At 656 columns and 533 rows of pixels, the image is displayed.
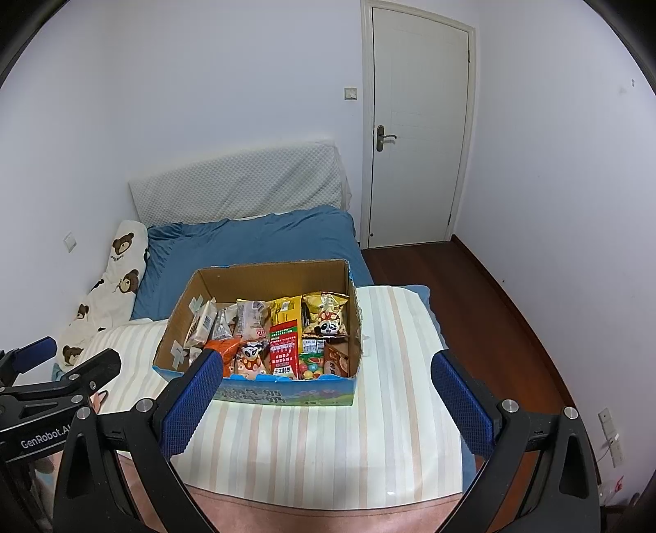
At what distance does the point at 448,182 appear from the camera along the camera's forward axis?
1.716 metres

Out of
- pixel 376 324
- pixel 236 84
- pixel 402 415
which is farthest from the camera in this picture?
pixel 236 84

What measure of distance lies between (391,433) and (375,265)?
172.5cm

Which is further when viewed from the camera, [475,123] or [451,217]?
[451,217]

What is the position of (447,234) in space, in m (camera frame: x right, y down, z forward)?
(1.095, -0.427, 2.099)

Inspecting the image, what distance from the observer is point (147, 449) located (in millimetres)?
43

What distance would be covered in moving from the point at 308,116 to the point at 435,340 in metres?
1.490

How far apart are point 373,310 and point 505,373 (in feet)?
4.419

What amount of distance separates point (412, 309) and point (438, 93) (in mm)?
1562

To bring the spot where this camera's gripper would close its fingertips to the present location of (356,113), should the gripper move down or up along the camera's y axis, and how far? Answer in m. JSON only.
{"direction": "up", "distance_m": 1.119}

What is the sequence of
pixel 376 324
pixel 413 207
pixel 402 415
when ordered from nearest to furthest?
pixel 402 415 < pixel 376 324 < pixel 413 207

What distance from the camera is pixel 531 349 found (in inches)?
53.66

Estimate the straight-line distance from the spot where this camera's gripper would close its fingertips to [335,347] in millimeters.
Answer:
405

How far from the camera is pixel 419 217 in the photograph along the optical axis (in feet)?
6.345

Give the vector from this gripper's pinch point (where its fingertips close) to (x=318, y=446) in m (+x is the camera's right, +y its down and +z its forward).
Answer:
(-0.017, 0.260, 0.254)

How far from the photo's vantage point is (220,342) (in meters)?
0.501

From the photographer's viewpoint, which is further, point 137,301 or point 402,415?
point 137,301

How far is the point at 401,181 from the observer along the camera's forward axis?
168.8 centimetres

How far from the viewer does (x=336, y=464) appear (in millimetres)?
357

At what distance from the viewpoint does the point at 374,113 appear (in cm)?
133.1

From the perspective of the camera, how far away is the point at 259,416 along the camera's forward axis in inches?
16.88

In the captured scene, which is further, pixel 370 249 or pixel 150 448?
pixel 370 249

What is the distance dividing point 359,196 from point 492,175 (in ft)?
3.407

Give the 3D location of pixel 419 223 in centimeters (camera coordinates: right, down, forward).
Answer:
(77.2, -48.7, 197.6)

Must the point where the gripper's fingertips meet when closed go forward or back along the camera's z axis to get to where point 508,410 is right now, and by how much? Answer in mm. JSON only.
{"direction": "back", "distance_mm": 70}

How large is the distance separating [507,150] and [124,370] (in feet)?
7.078

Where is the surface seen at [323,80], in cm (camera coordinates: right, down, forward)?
(-2.6, -123.4, 118.9)
